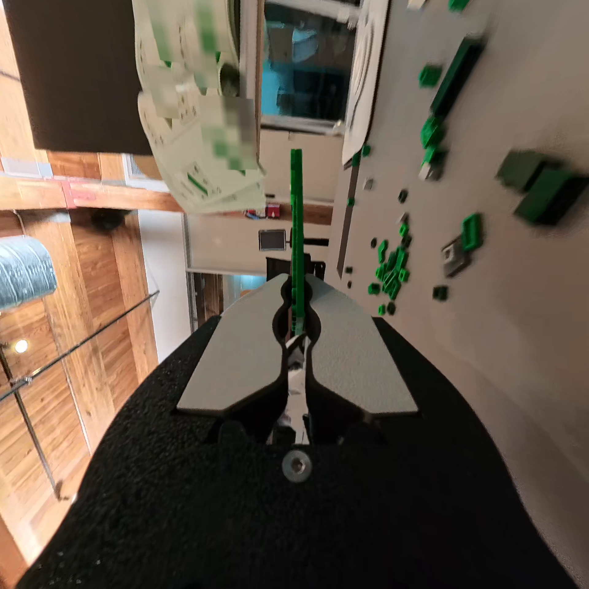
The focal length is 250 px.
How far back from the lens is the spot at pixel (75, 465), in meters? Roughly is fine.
3.31 meters
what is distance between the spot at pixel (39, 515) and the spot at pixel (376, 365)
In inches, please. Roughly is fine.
188 inches
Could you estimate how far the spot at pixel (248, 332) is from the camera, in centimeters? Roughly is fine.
9 centimeters
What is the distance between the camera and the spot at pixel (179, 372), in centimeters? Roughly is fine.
7 centimeters
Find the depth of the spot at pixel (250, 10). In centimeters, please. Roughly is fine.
30 centimeters
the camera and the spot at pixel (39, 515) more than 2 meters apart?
yes
